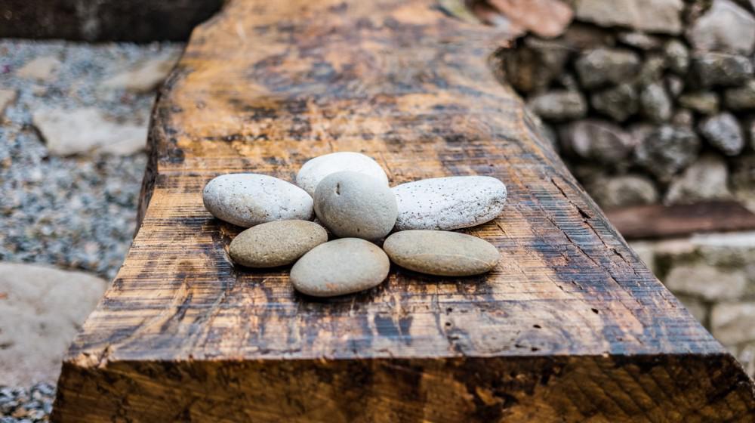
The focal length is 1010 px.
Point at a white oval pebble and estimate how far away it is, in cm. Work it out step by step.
Position in the image: (448, 202)
Edge pixels: (399, 208), (504, 196)
Size in pixels = √((504 - 399)² + (208 - 196)²) = 106 px
Real size ≈ 8.8 cm
Depth = focal length × real size / size in pixels = 1010 × 8.8 / 106 = 83.8 cm
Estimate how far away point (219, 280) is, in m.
0.757
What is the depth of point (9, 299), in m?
1.134
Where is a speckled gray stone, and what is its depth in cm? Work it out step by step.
Position in the image: (255, 199)
Edge pixels: (202, 195), (311, 204)
Size in pixels = √((311 - 202)² + (204 - 195)²) = 109 px
Real size ≈ 9.0 cm
Depth = focal length × real size / size in pixels = 1010 × 9.0 / 109 = 83.4 cm
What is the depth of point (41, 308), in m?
1.135
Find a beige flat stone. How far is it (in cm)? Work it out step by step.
Position in the image: (275, 243)
Edge pixels: (228, 253), (327, 232)
Size in pixels = √((327 - 228)² + (253 - 232)²) = 101 px
Real size ≈ 7.7 cm
Depth = focal length × real size / size in pixels = 1010 × 7.7 / 101 = 77.0 cm
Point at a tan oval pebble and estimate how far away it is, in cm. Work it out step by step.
Position in the image: (442, 253)
Edge pixels: (383, 245), (499, 259)
Size in pixels = √((499 - 383)² + (259 - 245)²) = 117 px
Real size ≈ 8.8 cm
Depth = focal length × real size / size in pixels = 1010 × 8.8 / 117 = 76.0 cm
